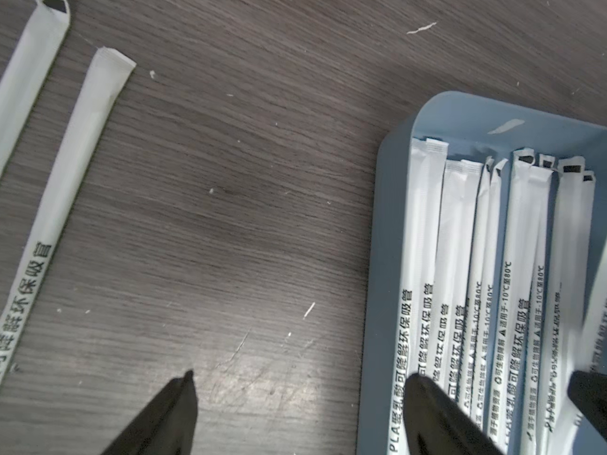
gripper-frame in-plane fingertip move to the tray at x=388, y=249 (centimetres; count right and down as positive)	(5.0, -0.2)
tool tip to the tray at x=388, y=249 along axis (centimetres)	7.6
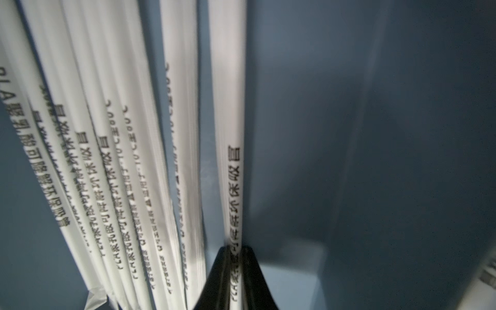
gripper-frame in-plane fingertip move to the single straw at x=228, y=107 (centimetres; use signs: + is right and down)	(-0.6, -7.3)
